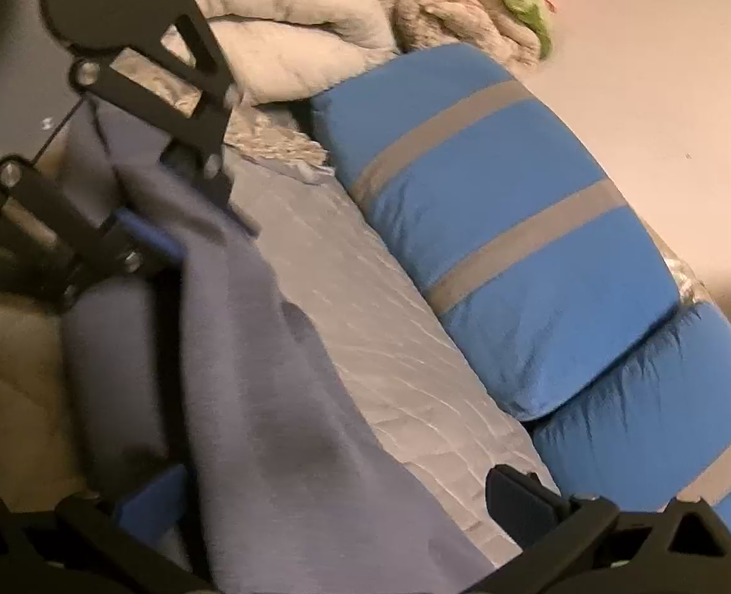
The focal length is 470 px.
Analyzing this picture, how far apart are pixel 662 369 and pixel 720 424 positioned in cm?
10.4

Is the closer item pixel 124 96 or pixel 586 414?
pixel 124 96

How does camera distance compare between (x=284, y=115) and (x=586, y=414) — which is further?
(x=284, y=115)

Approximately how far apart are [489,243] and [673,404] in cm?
30.5

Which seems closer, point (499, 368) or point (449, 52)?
point (499, 368)

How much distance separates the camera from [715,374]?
457 millimetres

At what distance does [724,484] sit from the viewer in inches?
15.69

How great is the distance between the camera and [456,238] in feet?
1.983

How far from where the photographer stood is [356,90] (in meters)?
0.687

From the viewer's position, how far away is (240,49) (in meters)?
0.576

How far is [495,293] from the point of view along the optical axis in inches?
22.49

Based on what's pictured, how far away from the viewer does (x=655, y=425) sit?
1.507ft

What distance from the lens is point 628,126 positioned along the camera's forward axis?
0.867 metres

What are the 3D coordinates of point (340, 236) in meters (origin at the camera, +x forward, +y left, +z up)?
(0.580, 0.030, 0.075)

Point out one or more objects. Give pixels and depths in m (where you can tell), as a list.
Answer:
- garment [279, 407]
- pale quilted bedspread [394, 363]: 0.414 m

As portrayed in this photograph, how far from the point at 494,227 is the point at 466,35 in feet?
1.469

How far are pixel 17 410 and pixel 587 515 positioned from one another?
0.609 feet

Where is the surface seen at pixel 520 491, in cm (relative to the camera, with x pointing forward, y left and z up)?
(10.4, -3.9, -4.6)
